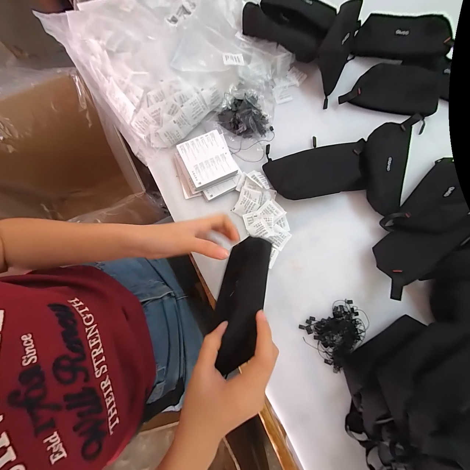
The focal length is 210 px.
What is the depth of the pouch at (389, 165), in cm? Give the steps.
Opposite edges: (412, 115), (384, 216)
Physical size ≈ 20.9 cm
Apparent size = √((412 − 384)² + (216 − 115)²) = 105 px
Distance = focal length × physical size / apparent size = 210 × 20.9 / 105 = 41.8 cm
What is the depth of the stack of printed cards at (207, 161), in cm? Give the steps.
Opposite edges: (182, 171), (229, 150)
Physical size ≈ 10.5 cm
Apparent size = √((229 − 182)² + (171 − 150)²) = 51 px
Distance = focal length × physical size / apparent size = 210 × 10.5 / 51 = 43.2 cm
